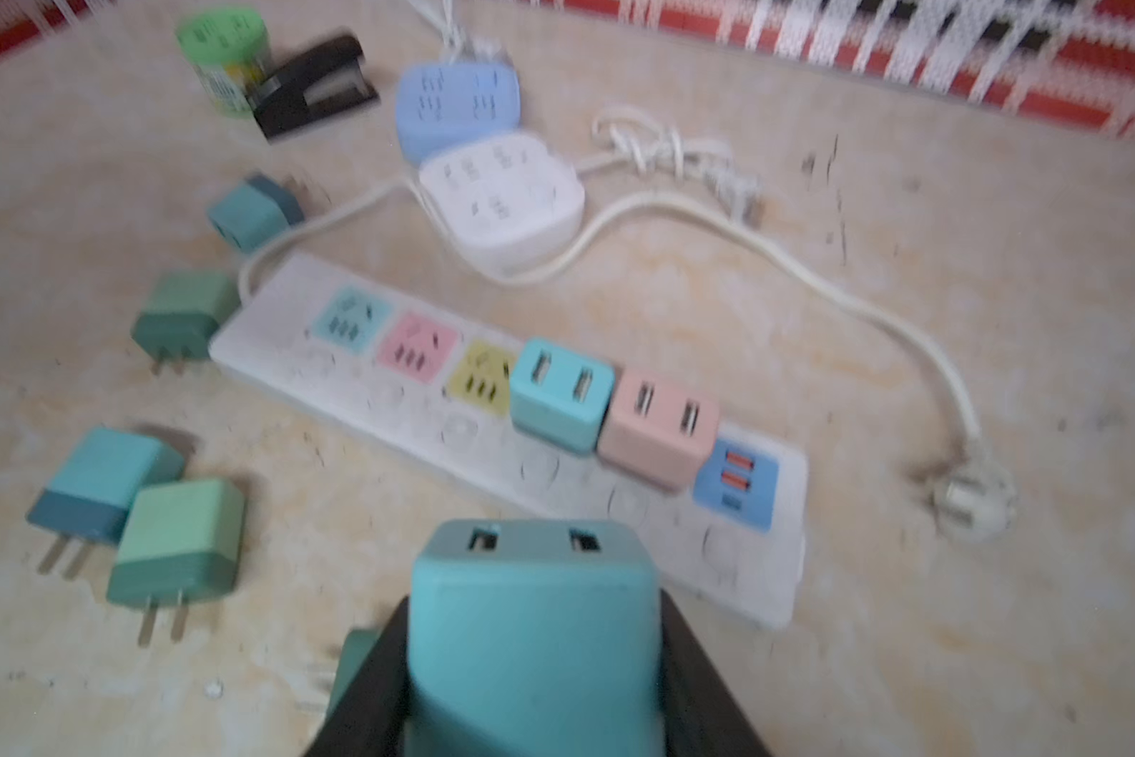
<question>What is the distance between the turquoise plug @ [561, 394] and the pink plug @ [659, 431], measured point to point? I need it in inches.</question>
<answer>1.5 inches</answer>
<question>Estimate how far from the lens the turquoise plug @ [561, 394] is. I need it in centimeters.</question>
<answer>19.1 centimeters</answer>
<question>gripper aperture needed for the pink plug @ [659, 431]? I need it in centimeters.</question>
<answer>4.0 centimeters</answer>
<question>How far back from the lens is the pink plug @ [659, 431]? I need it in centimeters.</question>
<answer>18.1 centimeters</answer>
